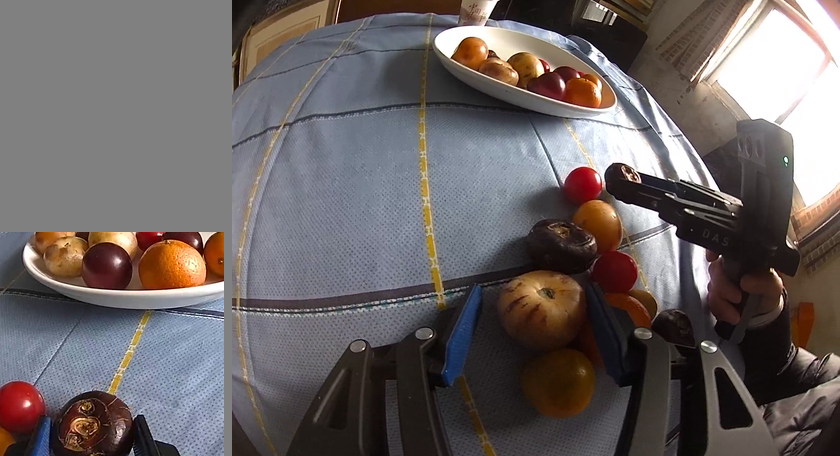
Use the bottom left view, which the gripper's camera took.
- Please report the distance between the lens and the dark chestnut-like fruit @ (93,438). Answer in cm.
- About 10.6 cm.
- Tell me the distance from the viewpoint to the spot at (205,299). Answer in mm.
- About 163 mm.
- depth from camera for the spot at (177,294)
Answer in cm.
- About 15.3 cm.
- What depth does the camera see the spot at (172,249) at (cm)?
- About 16.3 cm.
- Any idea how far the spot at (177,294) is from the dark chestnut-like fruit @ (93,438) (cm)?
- About 9.7 cm.
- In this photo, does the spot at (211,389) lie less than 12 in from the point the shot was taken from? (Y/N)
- Y.
